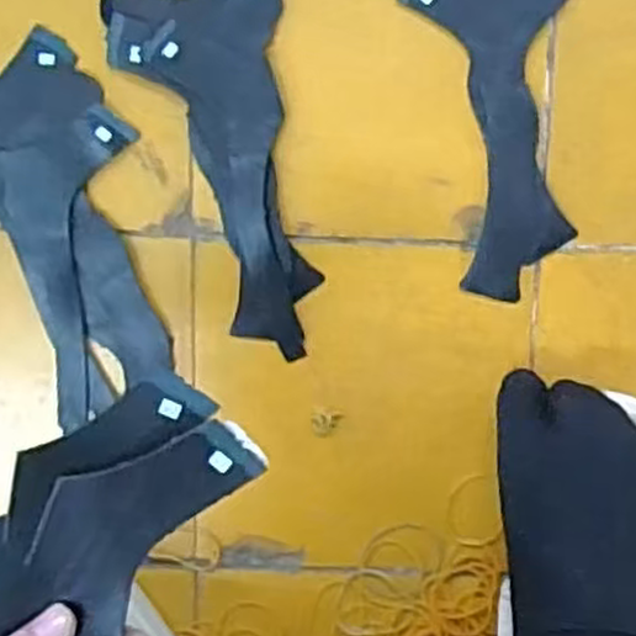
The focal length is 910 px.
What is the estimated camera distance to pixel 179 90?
517 mm

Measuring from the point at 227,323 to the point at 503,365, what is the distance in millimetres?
164

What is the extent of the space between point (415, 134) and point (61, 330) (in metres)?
0.23

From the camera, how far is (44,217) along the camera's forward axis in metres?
0.53

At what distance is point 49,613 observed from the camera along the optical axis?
32.4 centimetres

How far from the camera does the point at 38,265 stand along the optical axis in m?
0.53

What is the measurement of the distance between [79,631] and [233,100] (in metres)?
0.30

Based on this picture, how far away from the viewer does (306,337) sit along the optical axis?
21.05 inches

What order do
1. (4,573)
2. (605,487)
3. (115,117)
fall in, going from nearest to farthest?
1. (4,573)
2. (605,487)
3. (115,117)

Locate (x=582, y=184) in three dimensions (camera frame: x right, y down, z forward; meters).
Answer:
(0.152, -0.076, 0.512)

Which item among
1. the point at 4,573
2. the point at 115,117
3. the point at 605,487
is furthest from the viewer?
the point at 115,117

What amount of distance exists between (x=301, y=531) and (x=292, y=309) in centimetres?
13.8

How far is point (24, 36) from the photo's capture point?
0.52 m

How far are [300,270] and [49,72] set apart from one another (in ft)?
0.57

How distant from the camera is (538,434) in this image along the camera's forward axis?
1.581ft

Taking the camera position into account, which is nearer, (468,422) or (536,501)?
(536,501)

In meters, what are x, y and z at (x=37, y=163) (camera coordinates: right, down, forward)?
(-0.153, -0.085, 0.522)

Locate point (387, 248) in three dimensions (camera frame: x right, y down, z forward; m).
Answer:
(0.041, -0.040, 0.528)

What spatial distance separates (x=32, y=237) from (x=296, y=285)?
0.490ft

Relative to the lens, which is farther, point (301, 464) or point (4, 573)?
point (301, 464)

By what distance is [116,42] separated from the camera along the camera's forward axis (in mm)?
513

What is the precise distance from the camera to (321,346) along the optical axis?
53.7 centimetres
